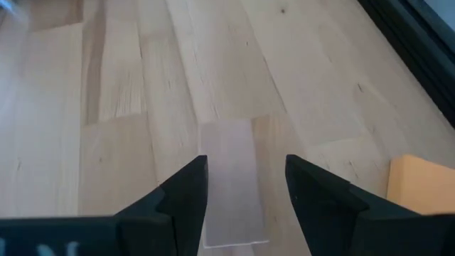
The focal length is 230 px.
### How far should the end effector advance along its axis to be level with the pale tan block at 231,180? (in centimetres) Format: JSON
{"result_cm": 2.5}

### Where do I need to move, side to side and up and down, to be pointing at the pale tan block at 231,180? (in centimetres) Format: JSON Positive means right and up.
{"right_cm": -0.8, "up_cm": -2.4}

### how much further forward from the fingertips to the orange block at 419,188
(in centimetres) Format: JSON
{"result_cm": 0.6}

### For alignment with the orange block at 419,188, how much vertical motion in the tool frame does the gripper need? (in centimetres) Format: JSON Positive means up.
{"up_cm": -1.7}

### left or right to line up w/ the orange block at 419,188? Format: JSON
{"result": "right"}

